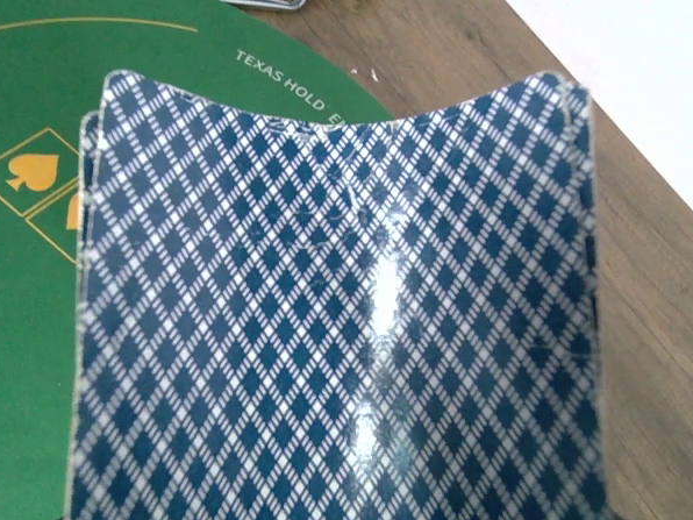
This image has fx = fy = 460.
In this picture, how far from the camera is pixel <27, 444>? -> 23.7cm
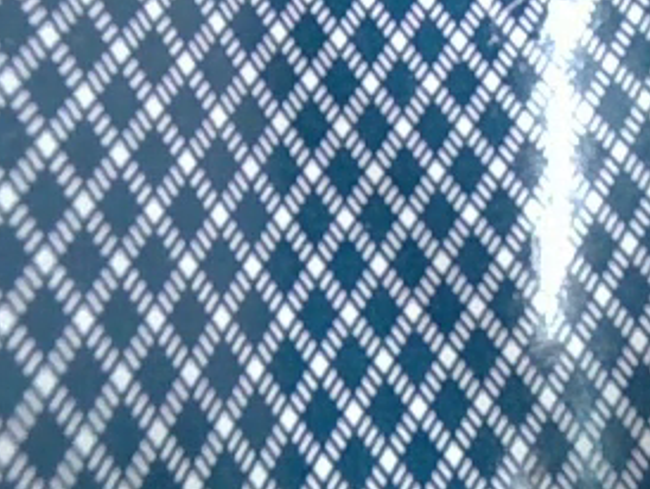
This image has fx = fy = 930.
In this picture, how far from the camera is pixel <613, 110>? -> 5.8cm
